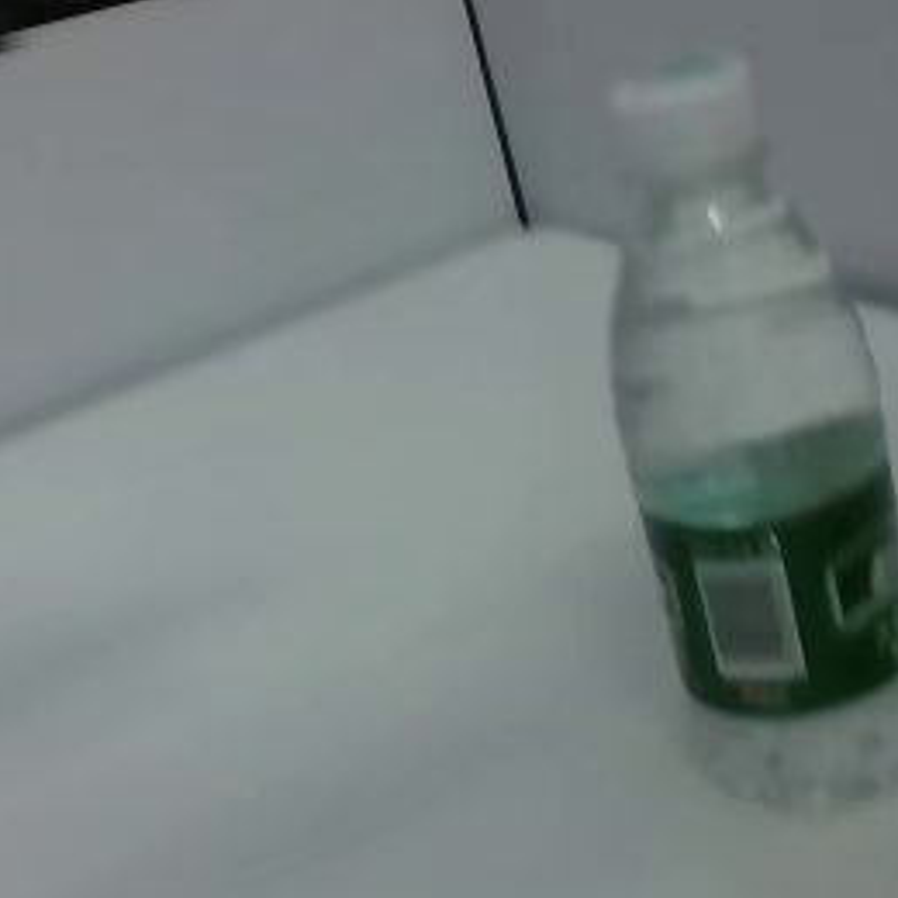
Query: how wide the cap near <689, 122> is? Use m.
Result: 0.030
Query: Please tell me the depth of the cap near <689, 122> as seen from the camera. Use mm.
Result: 441
